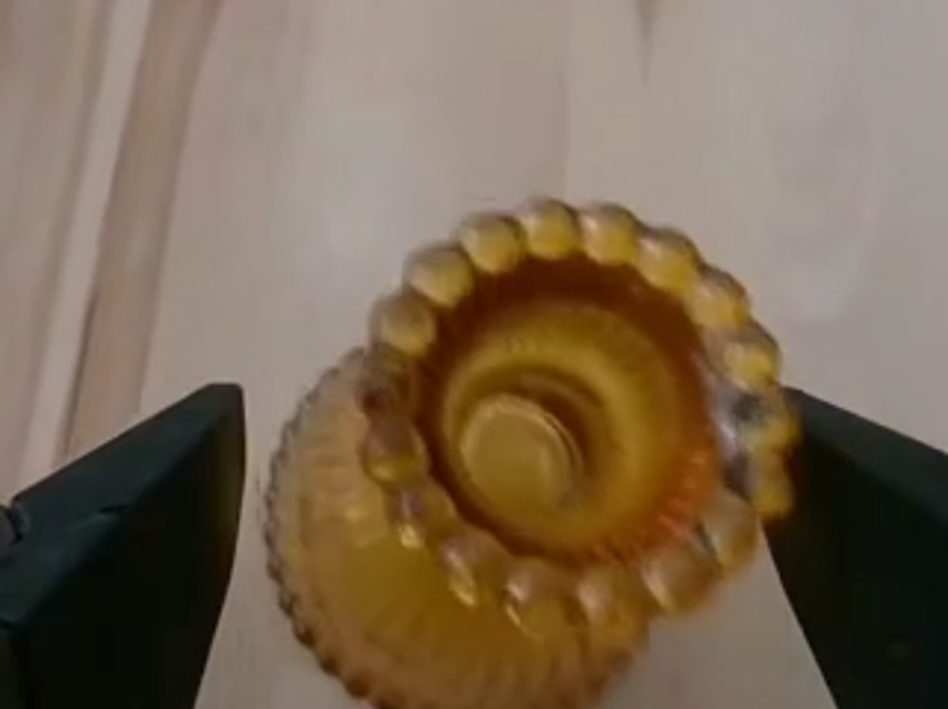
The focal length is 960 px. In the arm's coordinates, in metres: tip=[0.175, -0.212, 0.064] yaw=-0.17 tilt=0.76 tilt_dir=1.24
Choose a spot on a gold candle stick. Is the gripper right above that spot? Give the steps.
Gold candle stick: at (589, 314)
Where the gripper would land: (497, 435)
Offset right in the picture ≈ 0.005 m
Offset up in the picture ≈ 0.008 m
Picture right, in the arm's axes = (cos(yaw), sin(yaw)) = (cos(-0.17), sin(-0.17)) = (0.986, -0.169)
Picture up, in the arm's axes = (-sin(yaw), cos(yaw)) = (0.169, 0.986)
Move = offset right × picture right + offset up × picture up = 0.005 × (0.986, -0.169) + 0.008 × (0.169, 0.986) = (0.006, 0.007) m
New position = tip + move = (0.175, -0.212) + (0.006, 0.007) = (0.181, -0.205) m
Distance to move = √(0.006² + 0.007²) = 0.009 m
Lined up (within 0.02 m)? 0.009 < 0.02, so yes
